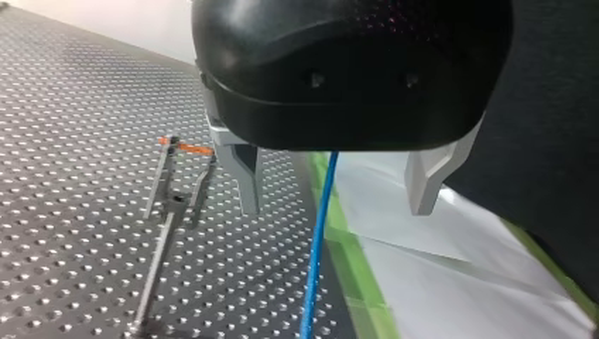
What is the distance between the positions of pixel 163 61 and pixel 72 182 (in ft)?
1.451

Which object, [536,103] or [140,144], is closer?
[140,144]

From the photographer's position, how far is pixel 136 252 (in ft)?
1.272

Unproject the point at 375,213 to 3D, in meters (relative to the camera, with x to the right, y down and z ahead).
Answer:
(0.106, 0.047, 0.642)

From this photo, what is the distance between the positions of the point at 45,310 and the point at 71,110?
1.038 ft

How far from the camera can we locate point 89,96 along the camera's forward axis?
0.591 metres

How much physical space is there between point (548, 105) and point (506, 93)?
7.6cm

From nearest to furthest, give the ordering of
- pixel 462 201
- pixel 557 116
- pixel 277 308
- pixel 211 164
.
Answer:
1. pixel 211 164
2. pixel 277 308
3. pixel 557 116
4. pixel 462 201

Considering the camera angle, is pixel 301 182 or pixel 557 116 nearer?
pixel 301 182

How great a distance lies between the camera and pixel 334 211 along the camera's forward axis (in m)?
0.588

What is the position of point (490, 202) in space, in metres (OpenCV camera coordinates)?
(0.366, 0.039, 0.845)

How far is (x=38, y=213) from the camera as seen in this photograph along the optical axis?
38.0 cm

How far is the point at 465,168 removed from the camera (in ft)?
2.830

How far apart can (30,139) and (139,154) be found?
0.112m

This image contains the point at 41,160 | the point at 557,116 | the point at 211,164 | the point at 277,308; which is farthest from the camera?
the point at 557,116

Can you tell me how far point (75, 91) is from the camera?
0.588 m

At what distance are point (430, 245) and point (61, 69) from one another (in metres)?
0.593

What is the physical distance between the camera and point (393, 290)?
49.2cm

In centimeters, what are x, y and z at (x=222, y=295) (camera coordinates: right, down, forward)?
(-7.3, 10.1, 38.4)

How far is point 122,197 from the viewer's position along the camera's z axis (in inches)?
17.57

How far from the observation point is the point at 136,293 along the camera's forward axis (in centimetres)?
35.2

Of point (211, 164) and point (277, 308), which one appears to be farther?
point (277, 308)

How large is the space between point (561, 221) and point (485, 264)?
0.236m
